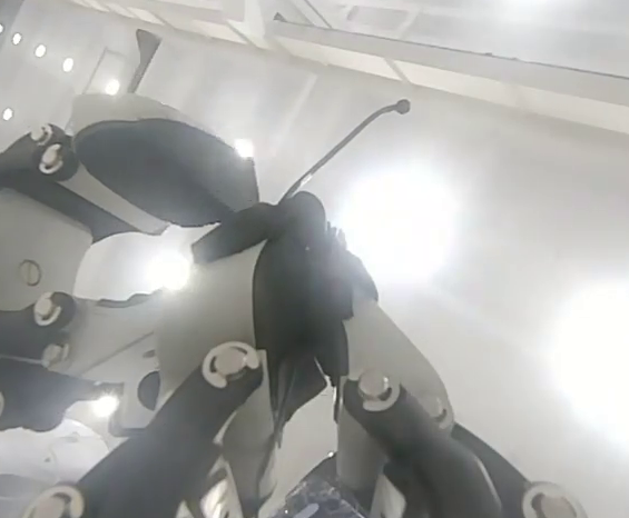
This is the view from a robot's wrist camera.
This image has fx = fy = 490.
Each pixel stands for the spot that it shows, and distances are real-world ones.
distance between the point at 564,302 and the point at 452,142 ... 1.13 metres
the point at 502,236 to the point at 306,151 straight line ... 1.57 metres
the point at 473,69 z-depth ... 2.35 metres
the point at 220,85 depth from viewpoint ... 4.45 metres
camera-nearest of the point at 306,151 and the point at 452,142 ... The point at 452,142
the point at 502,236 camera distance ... 2.47 metres
